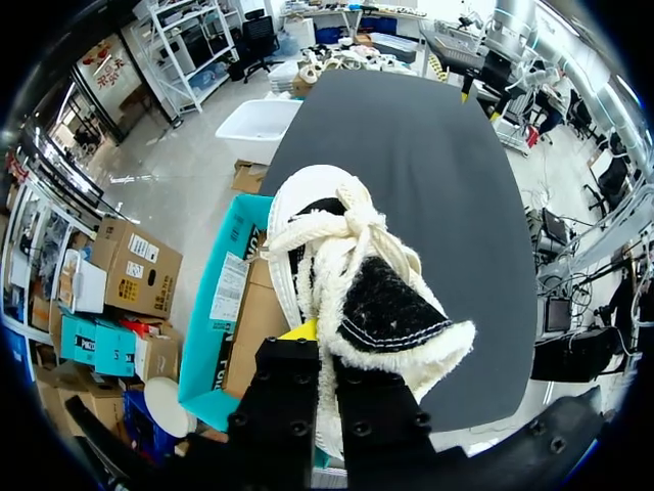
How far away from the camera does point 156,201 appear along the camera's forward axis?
1603 mm

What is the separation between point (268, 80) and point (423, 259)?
9.968 feet

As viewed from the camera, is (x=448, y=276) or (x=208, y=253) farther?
(x=208, y=253)

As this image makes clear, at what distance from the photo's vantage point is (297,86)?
1199 millimetres

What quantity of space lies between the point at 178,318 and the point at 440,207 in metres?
1.602

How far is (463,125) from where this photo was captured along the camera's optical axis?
1.769 ft

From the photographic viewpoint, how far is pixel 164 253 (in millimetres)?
1125

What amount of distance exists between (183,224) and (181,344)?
0.911 metres

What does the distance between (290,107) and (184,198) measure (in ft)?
4.109

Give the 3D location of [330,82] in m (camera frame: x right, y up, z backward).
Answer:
(0.007, 0.627, -0.692)

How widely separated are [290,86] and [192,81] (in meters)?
1.806

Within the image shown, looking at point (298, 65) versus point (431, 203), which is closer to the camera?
point (431, 203)

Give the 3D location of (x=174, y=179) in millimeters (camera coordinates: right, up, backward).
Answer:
(-1525, 600, -1673)

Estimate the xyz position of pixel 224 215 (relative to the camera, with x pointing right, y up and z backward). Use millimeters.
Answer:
(-745, 179, -1410)

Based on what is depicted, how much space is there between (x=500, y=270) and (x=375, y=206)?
0.318 meters

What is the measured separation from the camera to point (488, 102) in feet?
4.628

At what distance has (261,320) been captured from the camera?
371 mm

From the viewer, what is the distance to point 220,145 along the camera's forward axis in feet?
5.740

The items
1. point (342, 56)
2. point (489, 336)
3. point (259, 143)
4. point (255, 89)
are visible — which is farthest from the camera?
point (255, 89)

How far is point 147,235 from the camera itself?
0.967 meters

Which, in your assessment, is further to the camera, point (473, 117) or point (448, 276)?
point (473, 117)

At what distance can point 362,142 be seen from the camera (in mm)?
526

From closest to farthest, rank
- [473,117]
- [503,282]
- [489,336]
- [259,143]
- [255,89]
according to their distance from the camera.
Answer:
1. [489,336]
2. [503,282]
3. [473,117]
4. [259,143]
5. [255,89]
